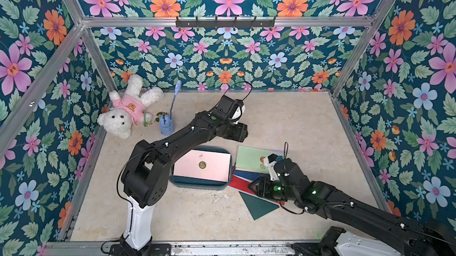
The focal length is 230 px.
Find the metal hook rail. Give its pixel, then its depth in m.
(196, 24), 0.933 m
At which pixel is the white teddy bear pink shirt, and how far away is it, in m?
(126, 111), 1.032 m
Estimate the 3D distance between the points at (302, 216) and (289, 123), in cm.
41.8
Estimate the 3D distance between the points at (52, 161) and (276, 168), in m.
0.767
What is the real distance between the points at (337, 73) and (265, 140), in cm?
52.9
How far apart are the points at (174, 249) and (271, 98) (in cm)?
81.1
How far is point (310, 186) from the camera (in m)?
0.634
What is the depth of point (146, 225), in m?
0.612
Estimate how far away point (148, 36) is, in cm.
101.3
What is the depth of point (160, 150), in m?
0.531
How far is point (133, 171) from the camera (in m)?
0.526
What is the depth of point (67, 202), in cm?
90.0
